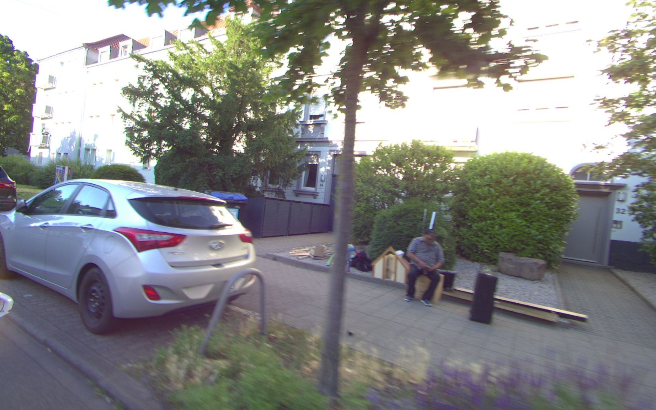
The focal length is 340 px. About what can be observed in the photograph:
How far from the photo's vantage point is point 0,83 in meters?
36.5

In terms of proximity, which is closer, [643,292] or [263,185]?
[643,292]

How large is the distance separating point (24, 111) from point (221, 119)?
38460mm

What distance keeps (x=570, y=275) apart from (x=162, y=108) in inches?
535

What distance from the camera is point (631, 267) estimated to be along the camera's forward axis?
34.3 feet

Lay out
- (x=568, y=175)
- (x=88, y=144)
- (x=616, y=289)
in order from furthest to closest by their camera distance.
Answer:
(x=88, y=144), (x=568, y=175), (x=616, y=289)

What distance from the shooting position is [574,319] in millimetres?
5266

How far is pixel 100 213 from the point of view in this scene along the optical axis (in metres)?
3.58

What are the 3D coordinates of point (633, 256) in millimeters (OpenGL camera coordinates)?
(9427, -1253, -10462)

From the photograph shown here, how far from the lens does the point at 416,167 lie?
9.34m

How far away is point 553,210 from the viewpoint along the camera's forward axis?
29.4 ft

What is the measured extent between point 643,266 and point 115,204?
45.1 ft

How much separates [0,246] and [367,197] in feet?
24.4

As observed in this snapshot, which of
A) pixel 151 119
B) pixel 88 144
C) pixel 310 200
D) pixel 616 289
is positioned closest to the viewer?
pixel 616 289

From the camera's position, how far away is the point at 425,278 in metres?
5.95

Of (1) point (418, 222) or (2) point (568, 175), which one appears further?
(2) point (568, 175)

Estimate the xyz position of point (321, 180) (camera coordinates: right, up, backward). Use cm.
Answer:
(-38, 158, -1644)

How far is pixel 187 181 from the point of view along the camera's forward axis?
1141 cm

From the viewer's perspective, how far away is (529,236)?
8.87 m

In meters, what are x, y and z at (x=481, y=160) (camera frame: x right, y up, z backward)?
(4.73, 1.62, -10.49)

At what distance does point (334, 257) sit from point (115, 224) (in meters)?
5.73

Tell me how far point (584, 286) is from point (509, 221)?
2218 mm

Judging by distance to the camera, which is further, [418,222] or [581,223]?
[581,223]
